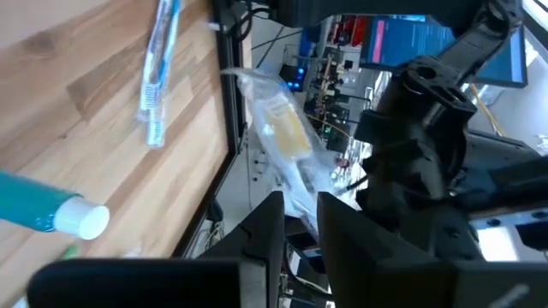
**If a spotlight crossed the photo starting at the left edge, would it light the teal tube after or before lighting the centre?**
before

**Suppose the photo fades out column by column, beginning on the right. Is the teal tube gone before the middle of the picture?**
no

